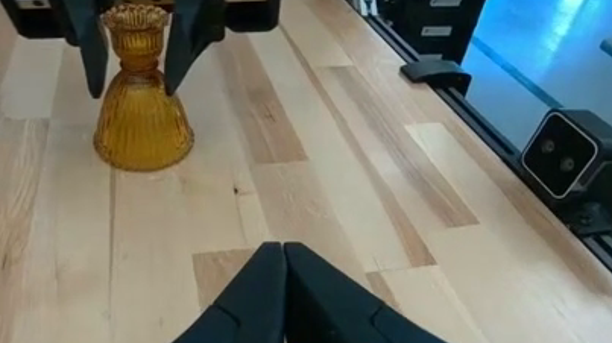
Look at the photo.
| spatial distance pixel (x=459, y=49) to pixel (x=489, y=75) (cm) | 168.0 |
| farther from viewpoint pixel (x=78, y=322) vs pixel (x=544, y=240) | pixel (x=544, y=240) |
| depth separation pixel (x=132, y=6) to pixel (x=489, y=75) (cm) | 209.9 |
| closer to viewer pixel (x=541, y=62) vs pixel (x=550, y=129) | pixel (x=550, y=129) |
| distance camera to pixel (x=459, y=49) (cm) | 83.8 |
